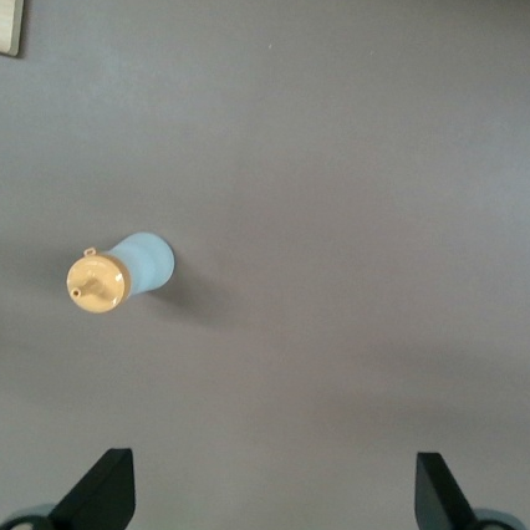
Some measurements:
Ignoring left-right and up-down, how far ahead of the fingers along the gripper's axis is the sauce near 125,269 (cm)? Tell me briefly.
Something like 30.2 centimetres.
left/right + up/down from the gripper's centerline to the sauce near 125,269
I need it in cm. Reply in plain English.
16.3 centimetres to the left and 4.2 centimetres up in the tool frame.
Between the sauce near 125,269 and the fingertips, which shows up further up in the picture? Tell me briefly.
The sauce near 125,269 is further up in the picture.
